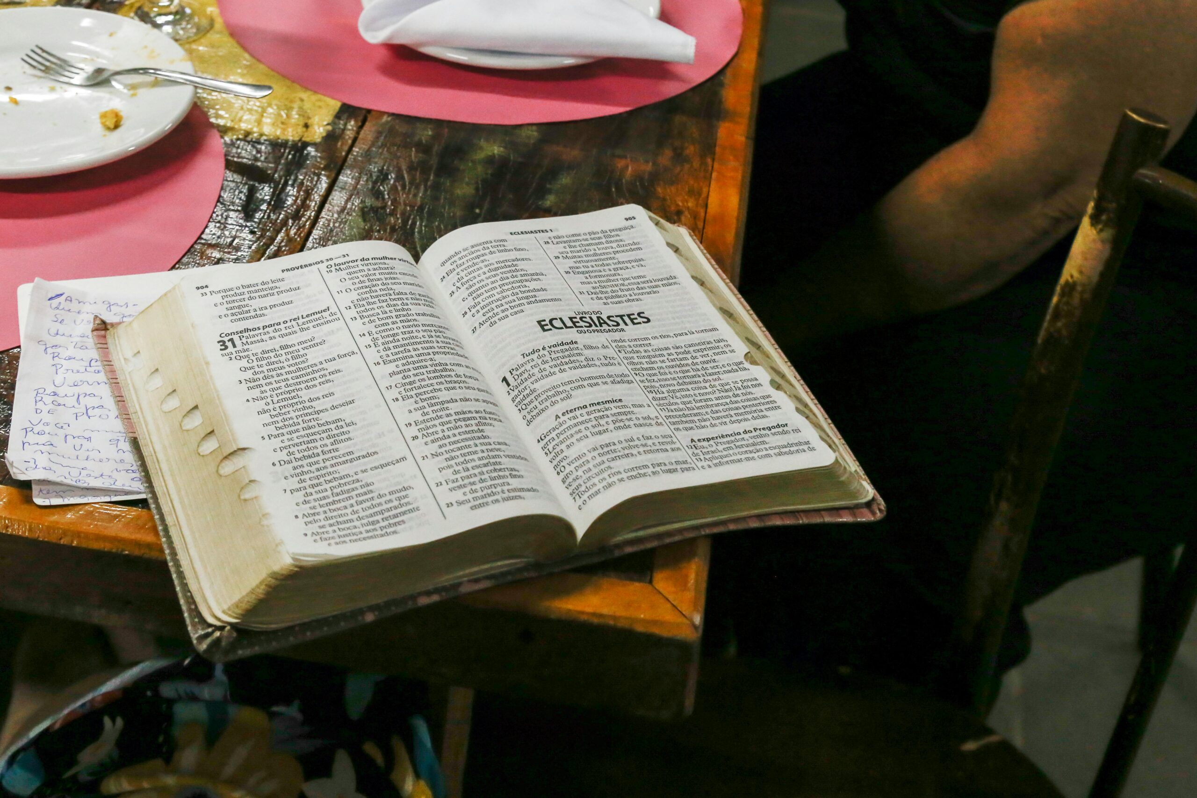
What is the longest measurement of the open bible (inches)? 12.1
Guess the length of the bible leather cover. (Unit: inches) 11.8
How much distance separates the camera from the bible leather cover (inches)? 24.2
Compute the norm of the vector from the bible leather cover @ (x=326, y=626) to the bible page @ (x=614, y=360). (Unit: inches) 7.6
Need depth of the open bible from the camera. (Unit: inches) 25.9
